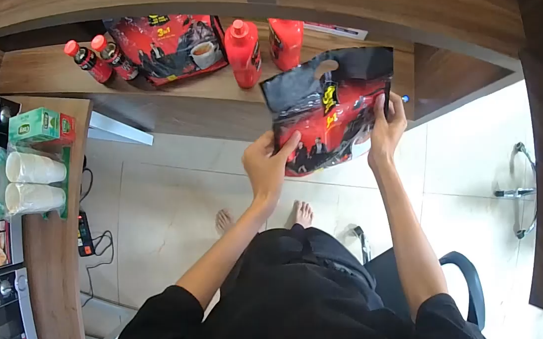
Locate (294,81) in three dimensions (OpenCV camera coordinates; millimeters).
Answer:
(33, -131, 442)

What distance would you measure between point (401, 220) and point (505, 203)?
157.7cm

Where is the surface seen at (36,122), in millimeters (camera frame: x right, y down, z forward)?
(-586, -107, 579)

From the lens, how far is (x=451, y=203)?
4.880 ft

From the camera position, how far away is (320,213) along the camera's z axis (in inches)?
58.75

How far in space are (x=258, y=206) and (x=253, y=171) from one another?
57 mm

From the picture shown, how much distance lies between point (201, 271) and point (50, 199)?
0.52 metres

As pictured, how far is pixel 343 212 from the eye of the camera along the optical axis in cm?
147.2

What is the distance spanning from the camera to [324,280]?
442mm

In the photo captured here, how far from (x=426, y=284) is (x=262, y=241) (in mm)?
387

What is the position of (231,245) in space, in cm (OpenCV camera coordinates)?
(-6.1, 11.4, 44.5)

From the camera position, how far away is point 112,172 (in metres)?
1.49

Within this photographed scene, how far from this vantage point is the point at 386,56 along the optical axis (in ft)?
1.42

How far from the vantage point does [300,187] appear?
155.2cm

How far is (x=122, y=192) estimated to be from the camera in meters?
1.50

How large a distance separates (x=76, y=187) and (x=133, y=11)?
60.2cm

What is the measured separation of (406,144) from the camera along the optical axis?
1.45m
